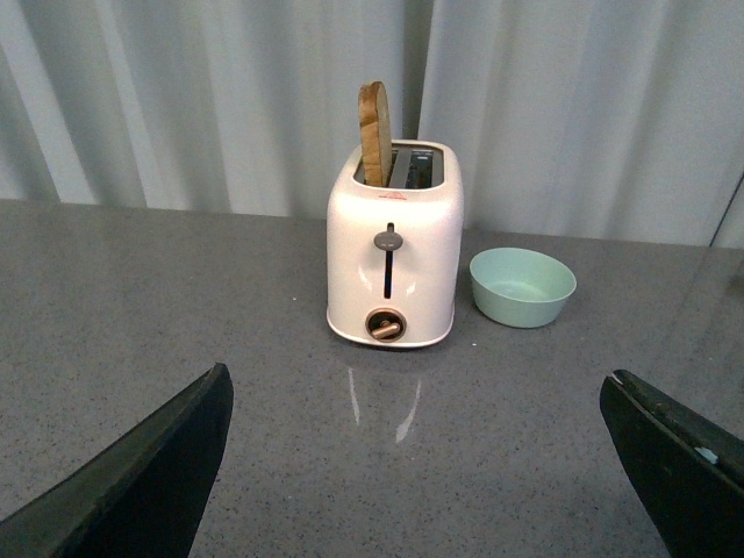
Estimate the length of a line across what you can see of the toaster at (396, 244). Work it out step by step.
True span ≈ 12.1 cm
Edges: (327, 244), (459, 244)
Span in pixels = 459 − 327 = 132 px
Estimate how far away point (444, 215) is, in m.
0.40
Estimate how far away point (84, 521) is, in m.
0.06
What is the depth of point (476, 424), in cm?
39.6
